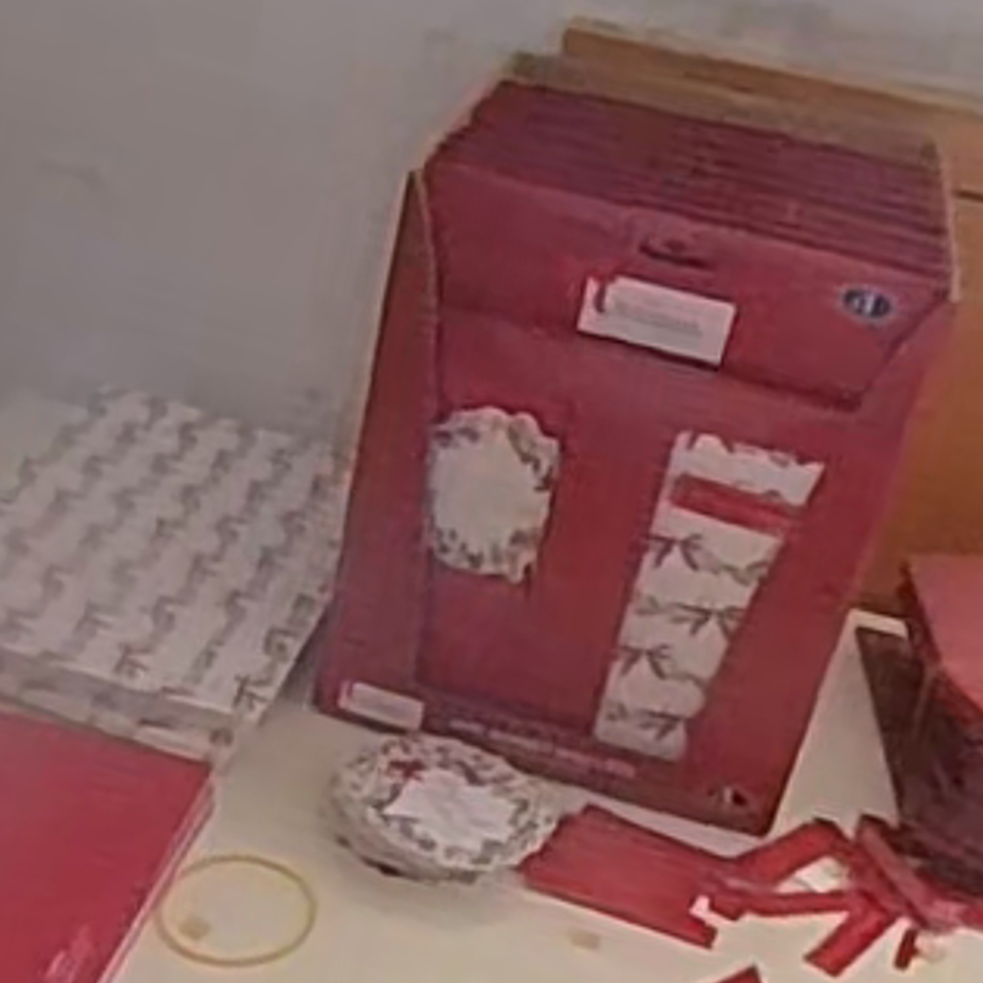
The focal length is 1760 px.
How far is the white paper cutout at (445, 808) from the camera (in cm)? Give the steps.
Opposite edges: (332, 780), (545, 843)
True span ≈ 8.8 cm
Apparent span = √((545 - 332)² + (843 - 780)²) = 222 px
Depth = focal length · true span / apparent span = 1760 · 8.8 / 222 = 69.8 cm
